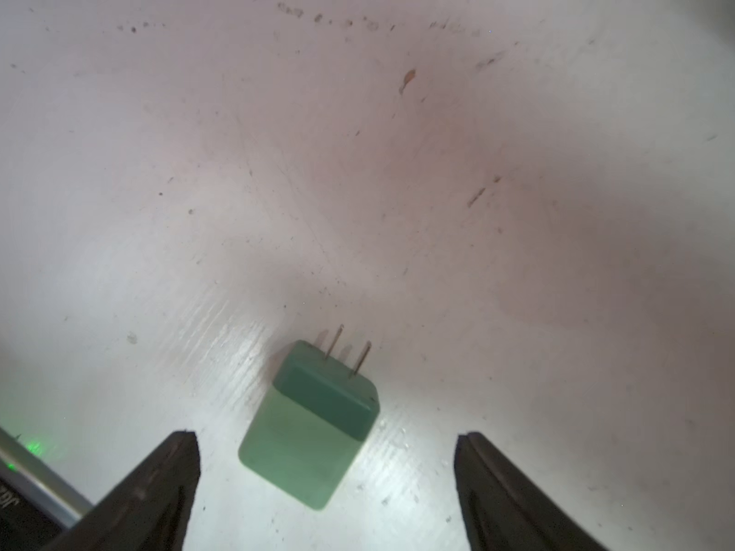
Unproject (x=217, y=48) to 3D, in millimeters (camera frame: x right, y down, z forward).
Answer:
(-68, -96, 133)

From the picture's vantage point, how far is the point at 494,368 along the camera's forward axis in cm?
14.2

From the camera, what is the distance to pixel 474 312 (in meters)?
0.142

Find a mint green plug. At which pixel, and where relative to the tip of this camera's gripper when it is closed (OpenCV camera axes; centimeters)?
(312, 425), offset (-1.1, 0.1, 1.8)

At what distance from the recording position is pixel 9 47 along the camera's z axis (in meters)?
0.127

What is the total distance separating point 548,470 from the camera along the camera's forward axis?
0.145m

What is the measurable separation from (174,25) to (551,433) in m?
0.239

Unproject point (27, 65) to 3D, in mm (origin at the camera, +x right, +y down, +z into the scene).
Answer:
(-160, -92, 128)

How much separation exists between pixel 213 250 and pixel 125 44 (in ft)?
0.321

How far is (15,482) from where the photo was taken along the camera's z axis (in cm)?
12.6

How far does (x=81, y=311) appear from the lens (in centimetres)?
13.1

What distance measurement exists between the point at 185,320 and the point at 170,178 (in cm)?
6.1

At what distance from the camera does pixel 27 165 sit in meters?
0.129

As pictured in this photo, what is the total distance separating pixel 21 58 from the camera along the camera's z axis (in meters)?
0.127

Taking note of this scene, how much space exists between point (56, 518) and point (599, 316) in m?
0.260
